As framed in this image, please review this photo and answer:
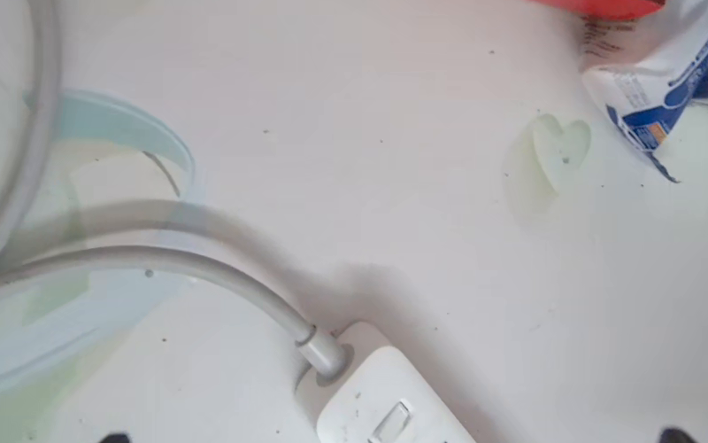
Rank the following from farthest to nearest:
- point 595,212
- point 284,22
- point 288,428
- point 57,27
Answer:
1. point 595,212
2. point 288,428
3. point 284,22
4. point 57,27

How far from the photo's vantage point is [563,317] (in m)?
0.28

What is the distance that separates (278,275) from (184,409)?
5.4 cm

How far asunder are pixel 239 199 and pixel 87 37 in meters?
0.07

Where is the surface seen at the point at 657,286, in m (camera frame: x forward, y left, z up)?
(0.303, -0.157, -0.030)

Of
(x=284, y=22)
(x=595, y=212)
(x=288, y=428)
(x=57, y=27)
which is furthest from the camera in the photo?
(x=595, y=212)

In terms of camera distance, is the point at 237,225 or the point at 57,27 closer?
the point at 57,27

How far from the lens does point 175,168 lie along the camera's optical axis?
0.21 metres

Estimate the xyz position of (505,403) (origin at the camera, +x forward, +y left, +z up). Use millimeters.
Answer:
(280, -70, -76)

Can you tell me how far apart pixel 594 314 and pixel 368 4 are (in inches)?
6.97

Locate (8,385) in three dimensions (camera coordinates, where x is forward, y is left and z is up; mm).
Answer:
(210, 110, -47)

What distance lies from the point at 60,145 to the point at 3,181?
0.02m

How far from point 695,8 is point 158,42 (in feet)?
0.67

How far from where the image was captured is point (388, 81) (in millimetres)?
236

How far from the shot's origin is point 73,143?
203mm

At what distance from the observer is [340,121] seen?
232mm

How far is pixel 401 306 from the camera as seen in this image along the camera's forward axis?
10.02 inches

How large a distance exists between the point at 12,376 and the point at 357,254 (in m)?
0.12

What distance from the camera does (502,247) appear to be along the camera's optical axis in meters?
0.27

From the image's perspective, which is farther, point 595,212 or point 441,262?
point 595,212

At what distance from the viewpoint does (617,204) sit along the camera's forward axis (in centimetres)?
28.6

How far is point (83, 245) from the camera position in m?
0.21
